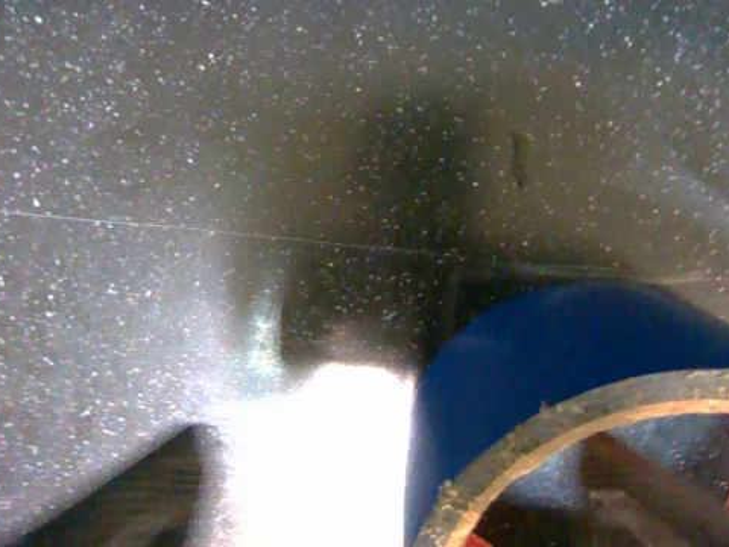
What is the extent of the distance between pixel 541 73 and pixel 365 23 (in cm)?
4.0

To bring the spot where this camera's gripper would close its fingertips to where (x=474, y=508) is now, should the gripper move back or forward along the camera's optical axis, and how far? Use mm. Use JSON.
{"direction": "back", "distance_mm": 27}

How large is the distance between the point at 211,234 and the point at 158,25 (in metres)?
0.049

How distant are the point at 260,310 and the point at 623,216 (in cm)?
9.0

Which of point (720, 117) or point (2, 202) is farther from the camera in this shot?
point (2, 202)

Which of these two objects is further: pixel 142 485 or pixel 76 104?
pixel 76 104

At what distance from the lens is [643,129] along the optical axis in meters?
0.106

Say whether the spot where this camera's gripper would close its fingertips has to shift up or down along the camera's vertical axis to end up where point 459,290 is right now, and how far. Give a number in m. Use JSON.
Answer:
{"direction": "up", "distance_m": 0.027}

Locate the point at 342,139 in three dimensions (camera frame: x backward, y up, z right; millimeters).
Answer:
(-115, 31, -5)

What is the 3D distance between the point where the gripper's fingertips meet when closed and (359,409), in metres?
0.032

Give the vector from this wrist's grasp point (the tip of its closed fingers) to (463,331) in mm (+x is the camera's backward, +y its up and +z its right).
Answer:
(-21, 17, 19)

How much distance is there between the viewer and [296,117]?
0.116 m

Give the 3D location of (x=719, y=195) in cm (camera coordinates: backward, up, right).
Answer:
(-10.7, 1.8, 8.0)

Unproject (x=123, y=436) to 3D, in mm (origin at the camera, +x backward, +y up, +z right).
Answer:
(-140, -45, -66)

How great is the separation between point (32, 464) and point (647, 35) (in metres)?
0.192

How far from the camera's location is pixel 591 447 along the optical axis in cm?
9.0

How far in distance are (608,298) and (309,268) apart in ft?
0.226

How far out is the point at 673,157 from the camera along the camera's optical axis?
0.107 metres

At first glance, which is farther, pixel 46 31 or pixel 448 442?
pixel 46 31

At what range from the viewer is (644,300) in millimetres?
106

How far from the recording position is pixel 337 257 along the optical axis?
12.2 cm

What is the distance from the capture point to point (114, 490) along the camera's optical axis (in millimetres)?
73

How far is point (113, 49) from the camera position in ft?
0.386

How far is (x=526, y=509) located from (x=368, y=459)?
4.4 centimetres

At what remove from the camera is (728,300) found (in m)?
0.112

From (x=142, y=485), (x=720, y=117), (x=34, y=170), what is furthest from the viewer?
(x=34, y=170)

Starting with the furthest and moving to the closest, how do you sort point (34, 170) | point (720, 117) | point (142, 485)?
point (34, 170), point (720, 117), point (142, 485)
